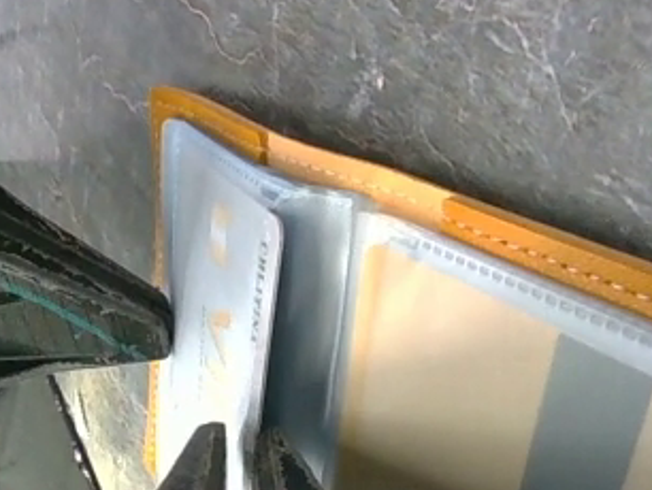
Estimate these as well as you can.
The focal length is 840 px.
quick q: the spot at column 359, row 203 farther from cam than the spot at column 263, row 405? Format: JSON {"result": false}
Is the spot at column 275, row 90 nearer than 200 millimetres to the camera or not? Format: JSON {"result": true}
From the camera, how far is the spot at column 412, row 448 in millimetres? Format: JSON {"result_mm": 125}
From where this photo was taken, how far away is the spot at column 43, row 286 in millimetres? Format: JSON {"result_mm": 168}
